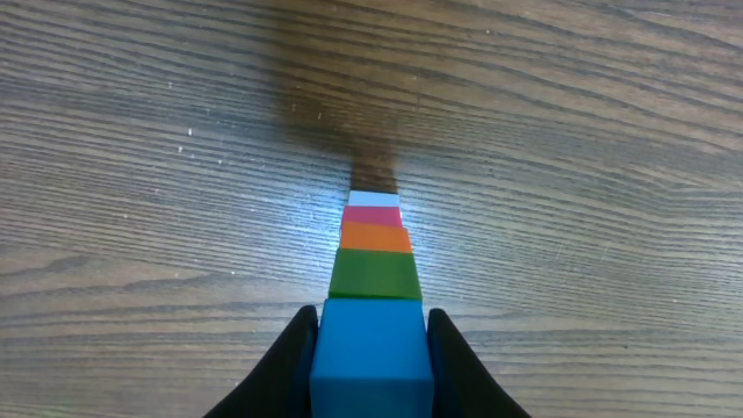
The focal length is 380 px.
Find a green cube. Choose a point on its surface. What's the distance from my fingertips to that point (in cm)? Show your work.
Where the fingertips would meet: at (370, 330), depth ≈ 9.9 cm
Green cube: at (373, 273), depth ≈ 10.8 cm
Ahead = object depth − fingertip depth = 10.8 − 9.9 = 0.9 cm
Right of the fingertips ≈ 0.1 cm
Down from the fingertips ≈ -1.3 cm
Total distance = √(ahead² + right² + down²) = √(0.9² + 0.1² + (-1.3)²) = 1.6 cm
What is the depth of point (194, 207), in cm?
20.3
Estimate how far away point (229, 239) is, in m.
0.21
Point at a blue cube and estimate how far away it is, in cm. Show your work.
Pixel: (369, 376)
Edge pixels: (314, 358), (428, 358)
Span in pixels = 428 − 314 = 114 px
Physical span ≈ 2.3 cm
Distance = focal length × physical span / span in pixels = 380 × 2.3 / 114 = 7.7 cm
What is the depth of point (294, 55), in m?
0.18
